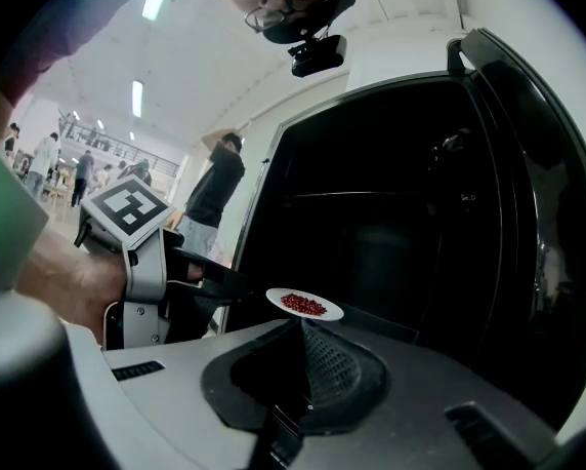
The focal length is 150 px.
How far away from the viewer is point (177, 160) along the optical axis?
3536mm

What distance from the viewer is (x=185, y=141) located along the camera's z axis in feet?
9.859

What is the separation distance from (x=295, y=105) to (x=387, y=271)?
5.374 ft

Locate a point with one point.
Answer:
(302, 323)

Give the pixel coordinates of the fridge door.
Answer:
(528, 193)

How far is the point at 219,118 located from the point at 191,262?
3184 millimetres

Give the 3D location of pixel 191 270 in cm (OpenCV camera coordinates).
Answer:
(-9.2, 3.1, 12.4)

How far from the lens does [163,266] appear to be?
0.087 m

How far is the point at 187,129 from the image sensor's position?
270.4 cm

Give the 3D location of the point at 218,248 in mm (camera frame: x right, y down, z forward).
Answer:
(-851, 154, 1677)

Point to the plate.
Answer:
[277,298]

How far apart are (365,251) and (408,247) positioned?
5.43 inches

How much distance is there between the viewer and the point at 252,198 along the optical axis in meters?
0.308

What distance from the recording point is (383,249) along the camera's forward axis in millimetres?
448

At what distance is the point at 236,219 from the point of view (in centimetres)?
150.8

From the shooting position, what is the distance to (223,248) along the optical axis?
1.599m
